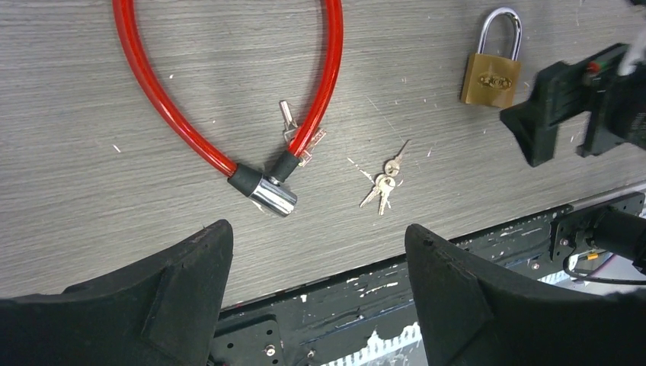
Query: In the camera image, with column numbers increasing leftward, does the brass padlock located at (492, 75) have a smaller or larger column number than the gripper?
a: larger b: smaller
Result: b
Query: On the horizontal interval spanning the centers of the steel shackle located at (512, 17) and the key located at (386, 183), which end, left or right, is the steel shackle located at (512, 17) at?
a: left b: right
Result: b
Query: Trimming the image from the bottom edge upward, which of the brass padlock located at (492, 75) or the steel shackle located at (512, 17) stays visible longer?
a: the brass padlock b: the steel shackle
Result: b
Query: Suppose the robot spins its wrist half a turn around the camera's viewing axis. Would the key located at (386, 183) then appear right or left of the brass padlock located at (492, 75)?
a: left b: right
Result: b
